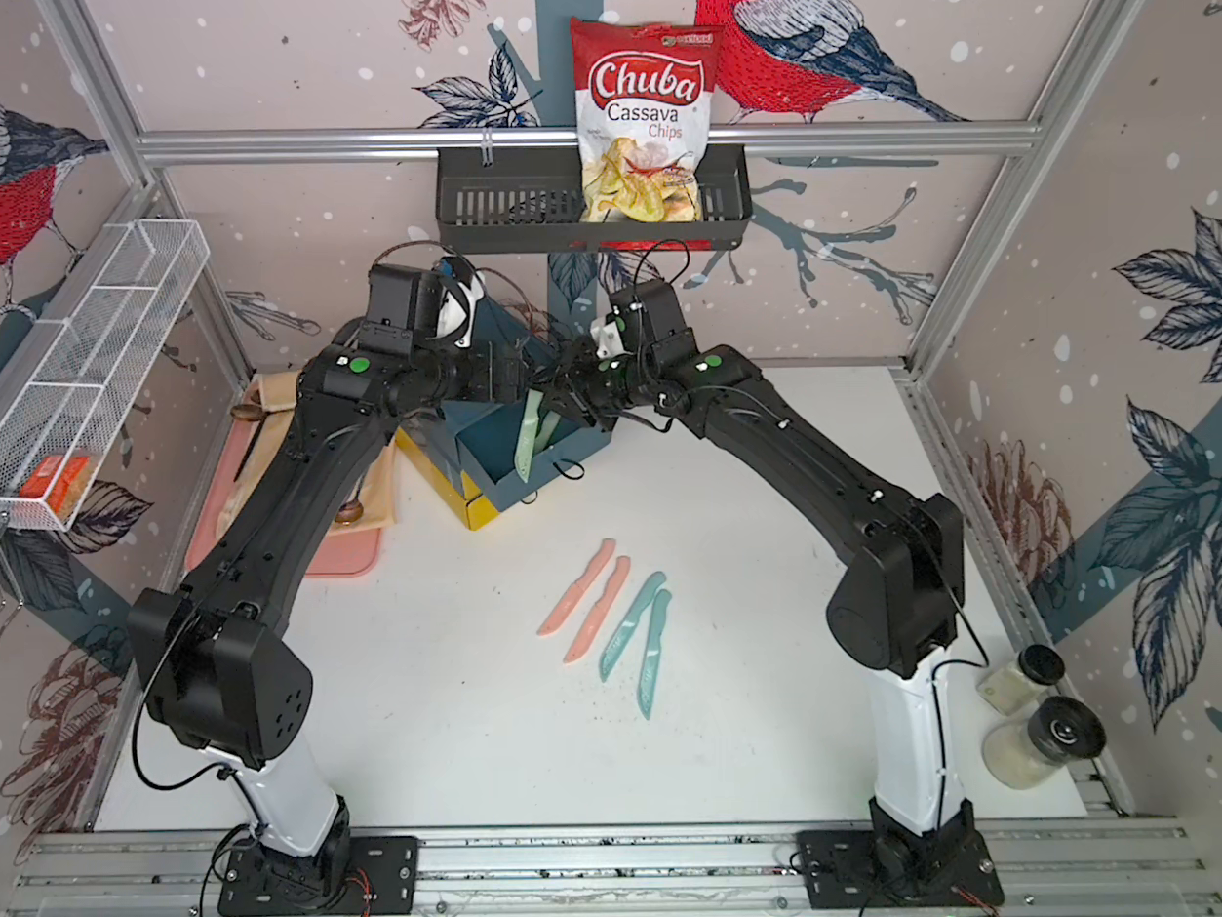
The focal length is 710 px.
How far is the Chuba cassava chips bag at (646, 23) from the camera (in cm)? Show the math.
Real size ≈ 18.0 cm
Opposite edges: (570, 19), (721, 27)
Size in the image = √((721 − 570)² + (27 − 19)²) = 151 px
Distance = focal length × real size ÷ size in the image = 710 × 18.0 ÷ 151 = 84.6 cm
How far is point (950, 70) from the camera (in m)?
0.913
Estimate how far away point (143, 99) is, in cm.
91.4
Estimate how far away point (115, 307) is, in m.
0.868
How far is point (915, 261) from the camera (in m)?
1.155
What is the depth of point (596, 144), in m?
0.876
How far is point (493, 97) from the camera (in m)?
0.941
